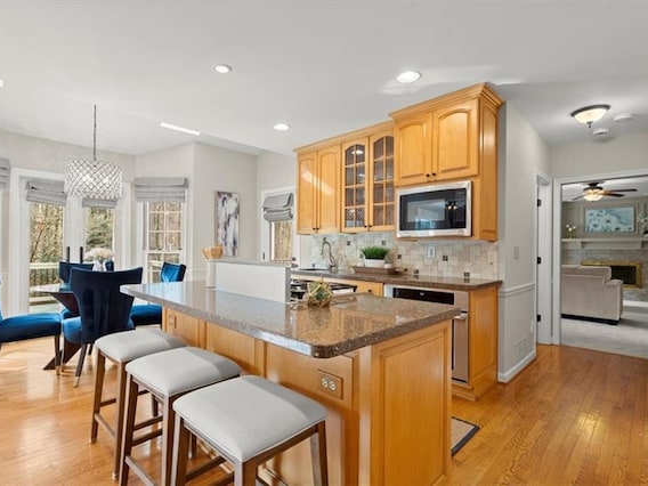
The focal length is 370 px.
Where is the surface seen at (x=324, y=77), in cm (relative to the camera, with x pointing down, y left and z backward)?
(-121, 0, -269)

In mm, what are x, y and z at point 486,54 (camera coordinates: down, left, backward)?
(-1202, -1032, -2387)

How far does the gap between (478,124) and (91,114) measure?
3.94 metres

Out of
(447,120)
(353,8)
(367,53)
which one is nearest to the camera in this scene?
(353,8)

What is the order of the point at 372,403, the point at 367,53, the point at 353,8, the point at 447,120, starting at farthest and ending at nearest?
the point at 447,120, the point at 367,53, the point at 353,8, the point at 372,403

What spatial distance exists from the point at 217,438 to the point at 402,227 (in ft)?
8.52

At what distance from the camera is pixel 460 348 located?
2868mm

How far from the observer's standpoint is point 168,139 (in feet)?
16.4

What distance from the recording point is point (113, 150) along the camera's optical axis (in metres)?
5.29

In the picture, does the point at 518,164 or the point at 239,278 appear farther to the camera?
the point at 518,164

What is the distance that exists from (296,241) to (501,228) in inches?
110

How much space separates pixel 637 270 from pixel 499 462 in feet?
27.5

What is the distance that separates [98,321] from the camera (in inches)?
118

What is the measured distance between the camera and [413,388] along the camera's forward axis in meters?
1.51

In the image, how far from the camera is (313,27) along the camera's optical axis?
208cm

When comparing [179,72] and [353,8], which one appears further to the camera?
[179,72]

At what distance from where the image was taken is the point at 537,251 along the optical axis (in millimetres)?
4463

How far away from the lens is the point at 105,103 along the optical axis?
3054 millimetres

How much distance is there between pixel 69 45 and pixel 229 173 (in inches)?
136

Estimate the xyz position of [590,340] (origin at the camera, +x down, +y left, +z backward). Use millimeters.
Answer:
(1204, -3280, -4676)

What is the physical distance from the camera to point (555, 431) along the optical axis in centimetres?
242

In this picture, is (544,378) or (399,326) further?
(544,378)

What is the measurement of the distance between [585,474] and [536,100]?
2.72 metres
